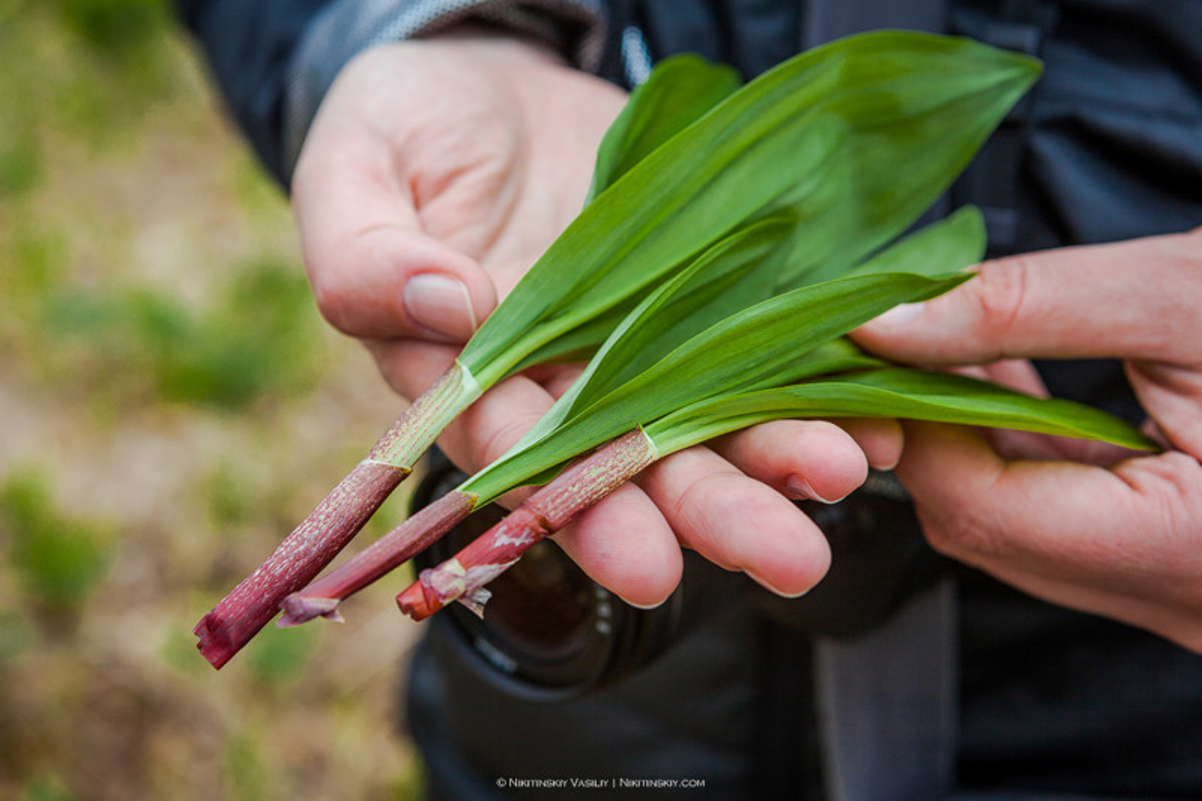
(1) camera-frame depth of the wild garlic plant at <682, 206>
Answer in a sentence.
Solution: It's 40.3cm away.
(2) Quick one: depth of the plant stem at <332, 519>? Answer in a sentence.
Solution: Its depth is about 35.3cm.
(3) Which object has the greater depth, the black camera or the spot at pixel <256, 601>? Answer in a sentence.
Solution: The black camera is the farther one.
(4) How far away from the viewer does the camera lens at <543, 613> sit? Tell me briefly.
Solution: 42.8cm.
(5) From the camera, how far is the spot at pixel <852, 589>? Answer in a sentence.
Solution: That's 44.0cm.
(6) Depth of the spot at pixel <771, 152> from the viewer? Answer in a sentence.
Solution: The spot at pixel <771, 152> sits about 41.4cm away.
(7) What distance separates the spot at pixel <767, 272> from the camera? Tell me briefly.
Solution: 41.3cm or so.
